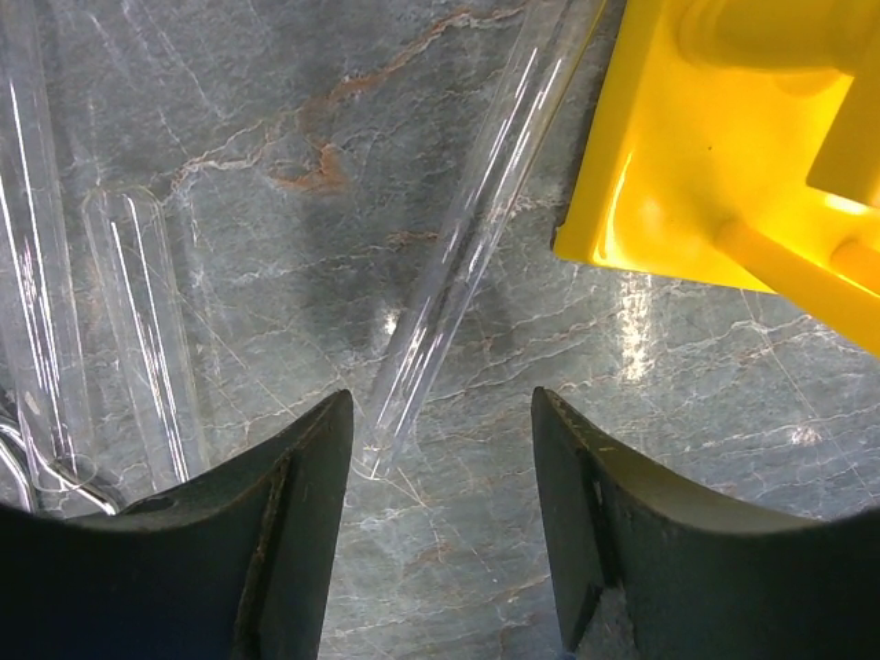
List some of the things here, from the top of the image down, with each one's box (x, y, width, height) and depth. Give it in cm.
clear test tube: [353, 0, 252, 478]; 12.5 cm
clear test tube: [0, 0, 95, 492]; 16.1 cm
clear test tube: [84, 187, 122, 304]; 14.6 cm
metal tongs: [0, 414, 121, 102]; 18.3 cm

